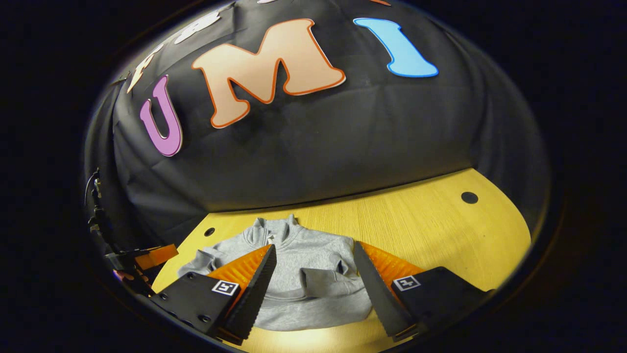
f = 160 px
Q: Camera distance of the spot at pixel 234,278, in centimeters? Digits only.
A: 7.5
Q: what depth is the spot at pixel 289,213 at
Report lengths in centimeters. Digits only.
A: 43.3
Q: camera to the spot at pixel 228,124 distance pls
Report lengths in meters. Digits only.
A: 0.348
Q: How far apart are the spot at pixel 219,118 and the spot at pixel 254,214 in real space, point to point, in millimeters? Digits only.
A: 347
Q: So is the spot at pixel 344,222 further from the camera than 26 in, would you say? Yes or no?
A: no
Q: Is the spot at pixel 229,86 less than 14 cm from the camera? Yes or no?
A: no
